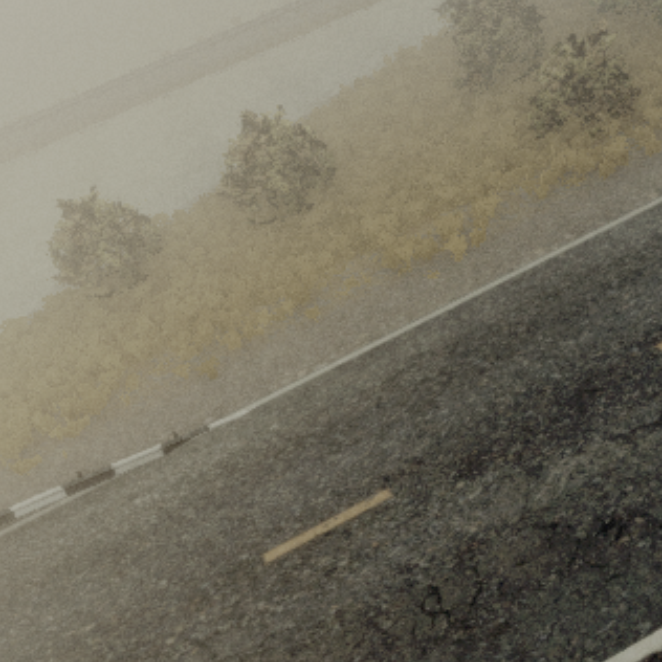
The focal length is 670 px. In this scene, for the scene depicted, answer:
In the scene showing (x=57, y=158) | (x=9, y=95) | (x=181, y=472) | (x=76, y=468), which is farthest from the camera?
(x=9, y=95)

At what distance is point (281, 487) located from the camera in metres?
11.8

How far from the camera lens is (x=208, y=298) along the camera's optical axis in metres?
17.3

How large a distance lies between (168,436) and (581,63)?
45.3 ft

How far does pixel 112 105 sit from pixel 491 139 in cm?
2503

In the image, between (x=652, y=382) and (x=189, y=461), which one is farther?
(x=189, y=461)

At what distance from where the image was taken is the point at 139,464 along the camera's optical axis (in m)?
13.3

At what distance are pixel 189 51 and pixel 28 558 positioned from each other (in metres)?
34.7

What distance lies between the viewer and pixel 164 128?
3217cm

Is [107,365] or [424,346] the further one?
[107,365]

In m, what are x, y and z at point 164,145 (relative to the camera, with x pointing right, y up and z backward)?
(-7.73, 8.62, -30.19)

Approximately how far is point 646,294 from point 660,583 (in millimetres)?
5689

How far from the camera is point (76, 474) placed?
46.1 feet

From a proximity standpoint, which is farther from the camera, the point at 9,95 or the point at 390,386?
the point at 9,95

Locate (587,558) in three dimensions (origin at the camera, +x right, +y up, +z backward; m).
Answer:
(3.41, -3.01, -9.30)

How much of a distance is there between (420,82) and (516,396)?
56.5 ft

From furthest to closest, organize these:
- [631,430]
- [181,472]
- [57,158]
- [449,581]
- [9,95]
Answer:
1. [9,95]
2. [57,158]
3. [181,472]
4. [631,430]
5. [449,581]

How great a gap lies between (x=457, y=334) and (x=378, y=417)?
2.52 m

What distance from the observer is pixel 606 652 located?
27.7ft

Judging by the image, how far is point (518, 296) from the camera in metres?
13.8

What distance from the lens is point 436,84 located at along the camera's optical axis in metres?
23.4

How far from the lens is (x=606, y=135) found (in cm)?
1807
